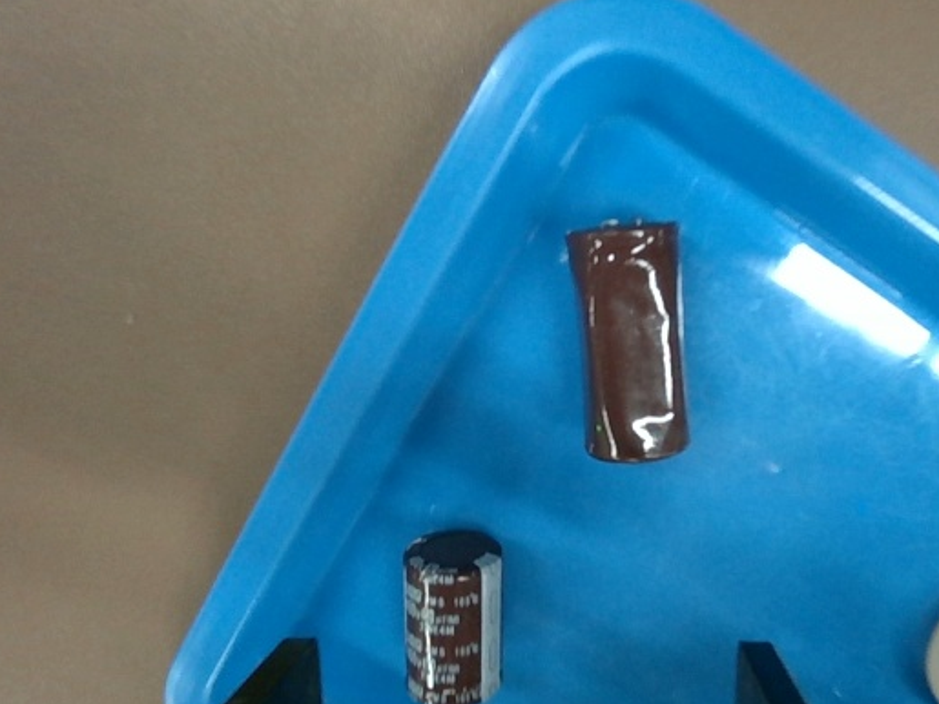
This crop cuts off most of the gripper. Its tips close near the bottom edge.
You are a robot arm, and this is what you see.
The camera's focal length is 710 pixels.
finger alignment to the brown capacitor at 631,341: right: 0.025 m, then up: 0.078 m
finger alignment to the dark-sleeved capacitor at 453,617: left: 0.024 m, then up: 0.001 m
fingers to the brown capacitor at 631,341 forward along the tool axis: 0.021 m
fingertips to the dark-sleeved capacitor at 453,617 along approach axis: 0.037 m
